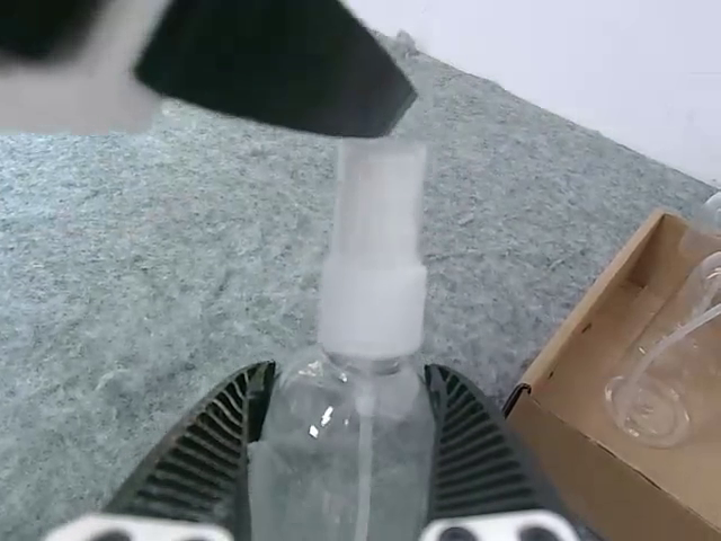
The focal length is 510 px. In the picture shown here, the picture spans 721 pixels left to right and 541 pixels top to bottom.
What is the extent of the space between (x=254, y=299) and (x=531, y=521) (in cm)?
21.0

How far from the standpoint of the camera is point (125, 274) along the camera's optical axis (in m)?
0.267

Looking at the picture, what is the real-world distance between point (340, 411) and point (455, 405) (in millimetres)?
29

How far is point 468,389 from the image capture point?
0.114 m

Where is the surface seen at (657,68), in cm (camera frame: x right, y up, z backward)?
(22.8, 16.2, -40.5)

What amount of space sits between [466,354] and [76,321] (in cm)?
19.2

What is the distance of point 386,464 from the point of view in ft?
0.414

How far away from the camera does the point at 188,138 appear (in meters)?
0.349

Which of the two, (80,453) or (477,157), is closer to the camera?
(80,453)

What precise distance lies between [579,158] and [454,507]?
0.356 m

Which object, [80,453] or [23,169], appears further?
[23,169]

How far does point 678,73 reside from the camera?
1.309ft

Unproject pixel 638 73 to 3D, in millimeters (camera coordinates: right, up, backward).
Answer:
(218, 161, -414)

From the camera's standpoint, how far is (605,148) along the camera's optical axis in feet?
1.300

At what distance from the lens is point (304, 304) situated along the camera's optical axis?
268 millimetres

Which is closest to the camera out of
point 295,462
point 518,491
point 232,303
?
point 518,491

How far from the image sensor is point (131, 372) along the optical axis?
0.231 metres

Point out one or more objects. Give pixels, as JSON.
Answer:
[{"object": "clear bottle", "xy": [338, 462]}]
